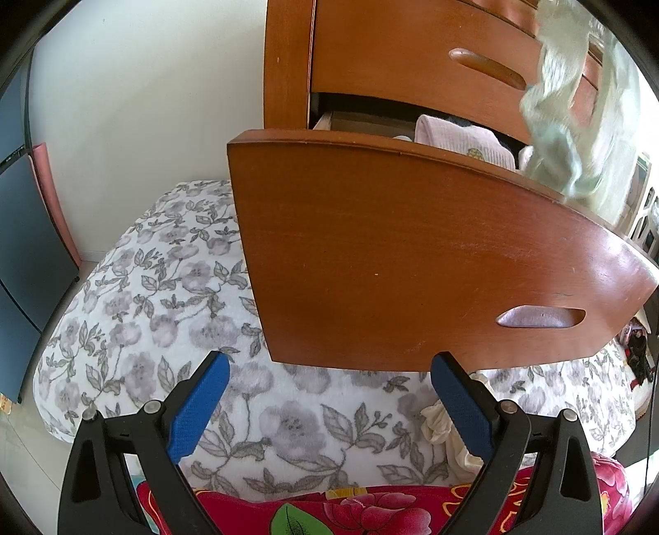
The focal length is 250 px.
what depth is the spot at pixel (153, 134) at
Give it in mm. 542
Is the spot at pixel (280, 496) more distant from the camera than 400 millimetres? No
Let me check the distance from the spot at pixel (280, 496) to the spot at pixel (153, 134). Give it in mm. 917
Depth of the spot at pixel (318, 144) from the viewer, in mm? 67
I want to know how far the spot at pixel (330, 391) is from the spot at pixel (276, 458). Give it in mm. 100
Is the spot at pixel (276, 458) less than 380 millimetres away from where the picture was taken? Yes
What is the distance between the camera and the spot at pixel (391, 143), in mm? 70
Work out which of the spot at pixel (330, 391) and the spot at pixel (411, 87) is closer to the camera. spot at pixel (411, 87)
